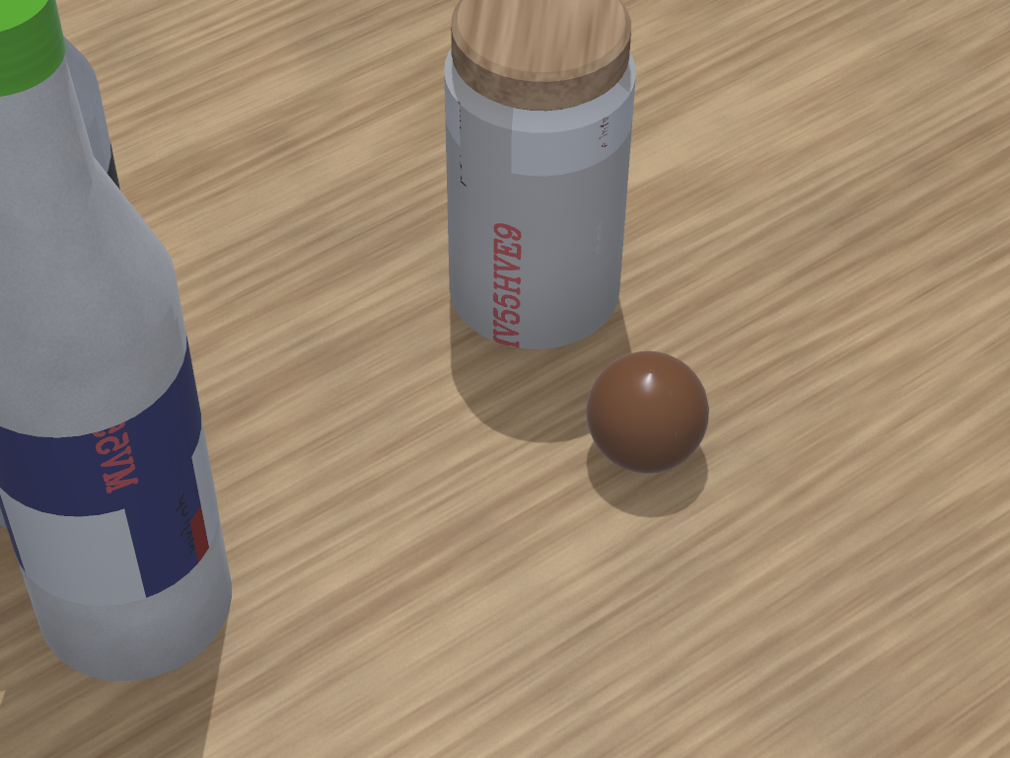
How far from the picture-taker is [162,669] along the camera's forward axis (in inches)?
21.92

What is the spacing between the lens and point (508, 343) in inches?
25.16

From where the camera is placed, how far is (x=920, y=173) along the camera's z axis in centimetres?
70.9

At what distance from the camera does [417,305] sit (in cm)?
66.1

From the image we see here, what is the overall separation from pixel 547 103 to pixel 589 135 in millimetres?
19

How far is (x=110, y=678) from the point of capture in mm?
556

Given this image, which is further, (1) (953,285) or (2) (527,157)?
(1) (953,285)

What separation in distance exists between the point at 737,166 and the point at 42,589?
319 mm

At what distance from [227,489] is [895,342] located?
237 mm

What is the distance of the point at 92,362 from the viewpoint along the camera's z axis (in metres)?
0.455

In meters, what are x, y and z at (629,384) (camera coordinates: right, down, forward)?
(0.040, 0.002, 0.586)

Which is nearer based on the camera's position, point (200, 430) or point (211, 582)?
point (200, 430)

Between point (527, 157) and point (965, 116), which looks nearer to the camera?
point (527, 157)

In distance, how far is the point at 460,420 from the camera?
62.5cm

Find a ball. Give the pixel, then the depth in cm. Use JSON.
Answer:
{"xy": [647, 412], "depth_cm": 58.2}

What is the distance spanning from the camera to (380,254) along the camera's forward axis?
0.678 metres

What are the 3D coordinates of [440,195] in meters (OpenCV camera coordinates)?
(-0.024, -0.069, 0.699)

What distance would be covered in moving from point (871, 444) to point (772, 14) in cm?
23.2
